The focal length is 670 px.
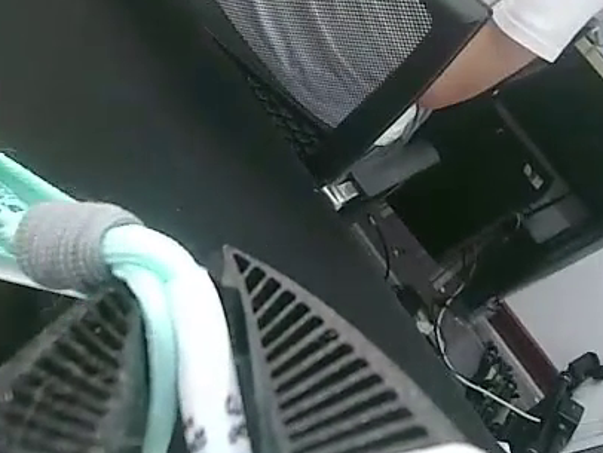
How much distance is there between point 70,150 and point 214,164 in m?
0.118

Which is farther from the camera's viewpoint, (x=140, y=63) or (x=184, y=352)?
(x=140, y=63)

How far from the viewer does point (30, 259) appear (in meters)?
0.124

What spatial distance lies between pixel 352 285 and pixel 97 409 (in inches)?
18.02

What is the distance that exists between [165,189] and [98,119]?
0.234 feet

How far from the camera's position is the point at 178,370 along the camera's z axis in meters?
0.109

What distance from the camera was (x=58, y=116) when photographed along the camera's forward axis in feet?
1.512

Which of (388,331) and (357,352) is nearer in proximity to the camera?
(357,352)

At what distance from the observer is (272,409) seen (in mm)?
94

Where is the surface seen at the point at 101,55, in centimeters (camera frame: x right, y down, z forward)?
(-15.9, -13.6, 51.9)

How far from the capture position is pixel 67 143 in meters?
0.453

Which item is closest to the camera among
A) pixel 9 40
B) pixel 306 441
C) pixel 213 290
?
pixel 306 441

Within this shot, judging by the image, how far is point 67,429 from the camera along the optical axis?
8.8 cm

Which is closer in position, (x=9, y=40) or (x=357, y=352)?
(x=357, y=352)

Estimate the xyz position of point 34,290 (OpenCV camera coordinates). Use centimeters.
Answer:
(-15.2, 3.6, 38.0)

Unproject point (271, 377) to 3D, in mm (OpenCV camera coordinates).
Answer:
(-4, 21, 98)

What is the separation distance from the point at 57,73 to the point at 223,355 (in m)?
0.431

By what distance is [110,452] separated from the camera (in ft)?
0.291

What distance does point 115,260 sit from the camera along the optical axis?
117 millimetres

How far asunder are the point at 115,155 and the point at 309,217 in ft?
0.557

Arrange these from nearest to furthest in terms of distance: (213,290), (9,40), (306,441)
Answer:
(306,441) < (213,290) < (9,40)

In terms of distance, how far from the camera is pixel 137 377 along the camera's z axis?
0.103 metres

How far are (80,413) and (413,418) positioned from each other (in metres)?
0.044
